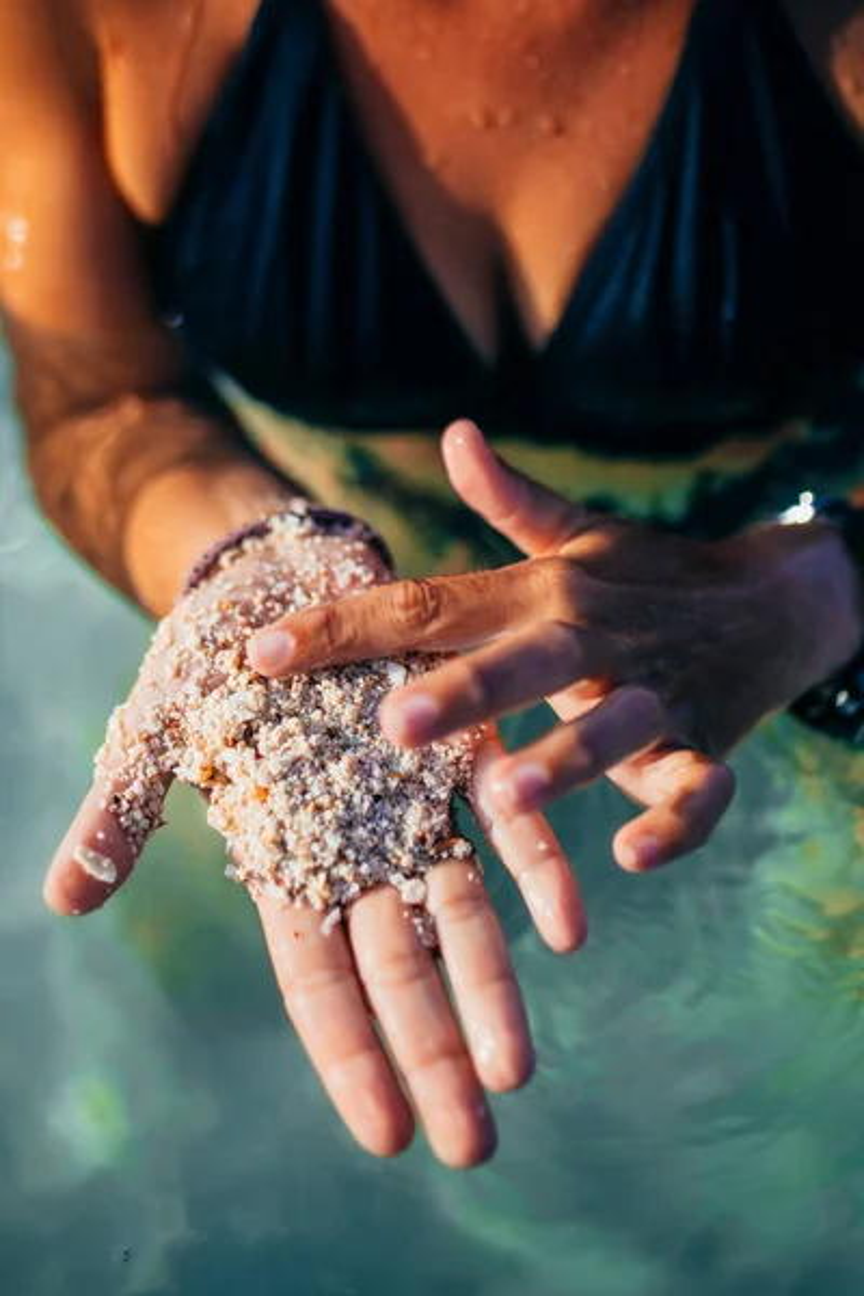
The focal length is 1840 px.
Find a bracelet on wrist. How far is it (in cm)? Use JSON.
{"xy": [301, 528], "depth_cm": 60.6}
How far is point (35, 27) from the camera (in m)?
0.58
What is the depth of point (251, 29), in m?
0.58
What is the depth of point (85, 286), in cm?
62.8
